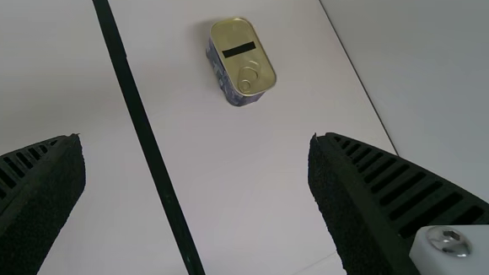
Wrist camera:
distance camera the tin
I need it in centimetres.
39.2 cm
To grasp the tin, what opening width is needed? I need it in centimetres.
6.5 cm
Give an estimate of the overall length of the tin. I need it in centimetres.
10.5 cm
